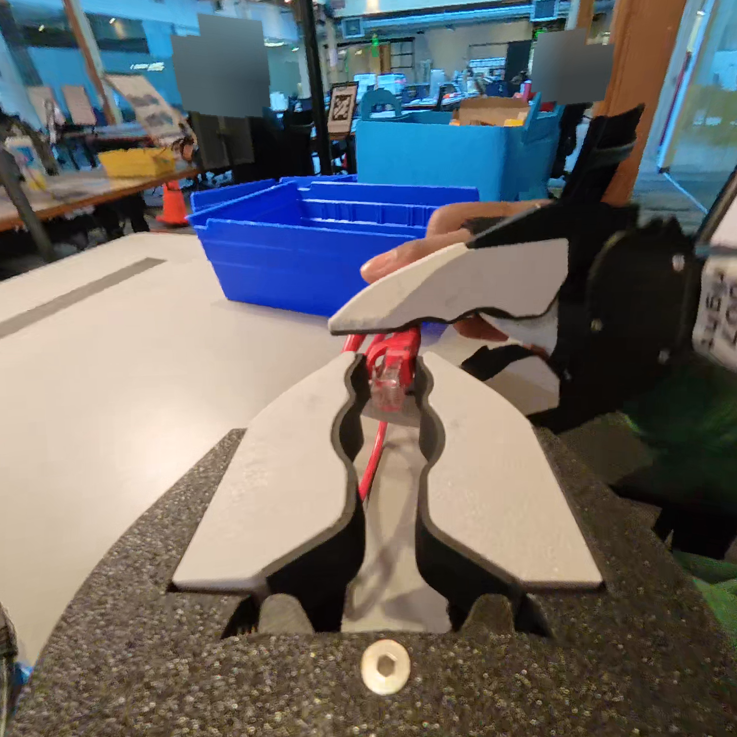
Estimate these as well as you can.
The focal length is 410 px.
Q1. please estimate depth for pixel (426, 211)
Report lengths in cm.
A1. 55.0 centimetres.

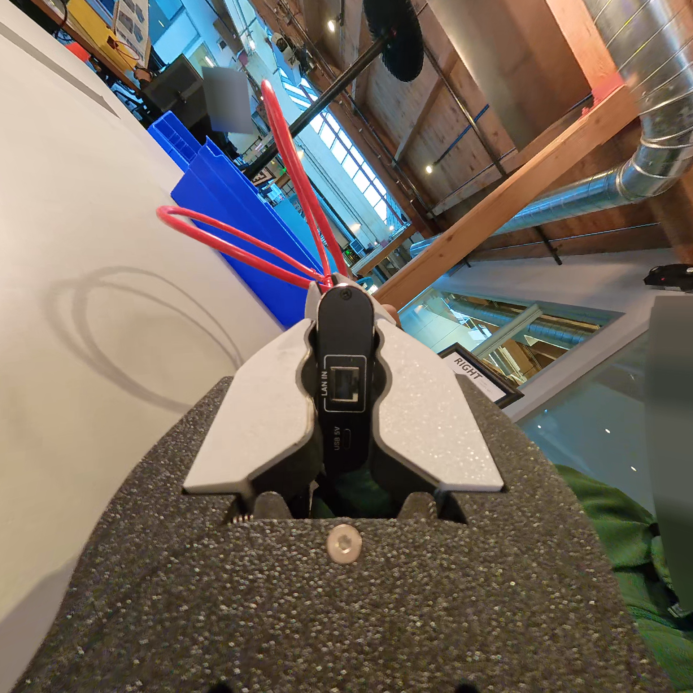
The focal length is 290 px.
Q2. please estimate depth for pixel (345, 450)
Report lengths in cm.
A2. 12.0 centimetres.

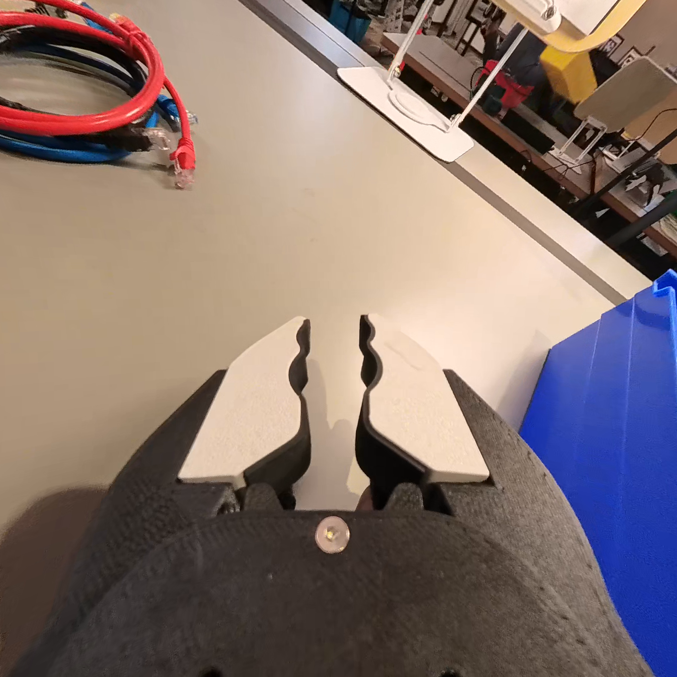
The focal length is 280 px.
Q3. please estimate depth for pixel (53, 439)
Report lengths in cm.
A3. 12.3 centimetres.

